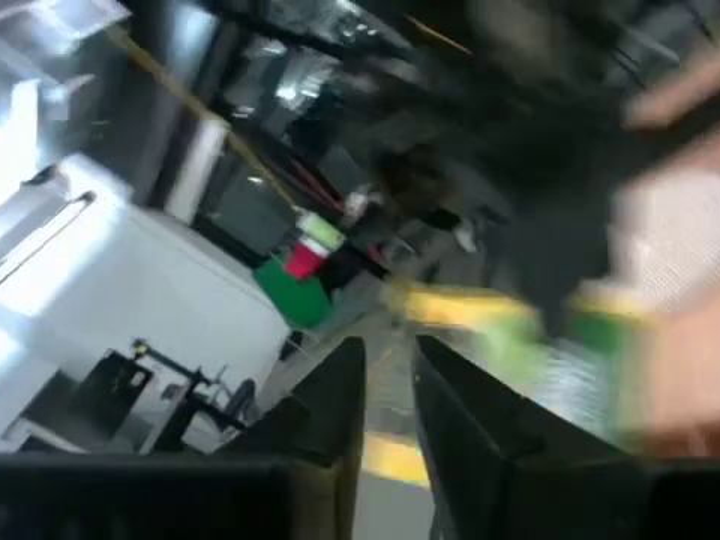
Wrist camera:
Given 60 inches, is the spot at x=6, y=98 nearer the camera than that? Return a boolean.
false

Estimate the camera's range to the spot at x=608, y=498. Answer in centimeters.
The camera is 4.3 centimeters from the spot at x=608, y=498.

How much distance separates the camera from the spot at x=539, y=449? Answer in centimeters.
6.1 centimeters, roughly.

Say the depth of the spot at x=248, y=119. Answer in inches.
Roughly 151.4 inches.

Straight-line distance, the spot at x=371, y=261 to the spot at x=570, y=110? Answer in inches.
They're about 115.2 inches apart.

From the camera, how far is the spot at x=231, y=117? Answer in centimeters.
The depth is 381.5 centimeters.

